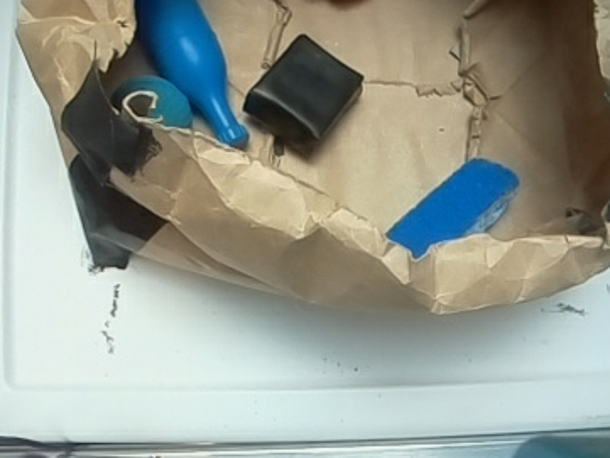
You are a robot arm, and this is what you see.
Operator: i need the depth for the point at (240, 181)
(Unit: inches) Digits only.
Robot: 7.3
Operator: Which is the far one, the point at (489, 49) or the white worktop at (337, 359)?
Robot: point at (489, 49)
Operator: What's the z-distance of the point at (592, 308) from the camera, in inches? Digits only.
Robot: 11.2
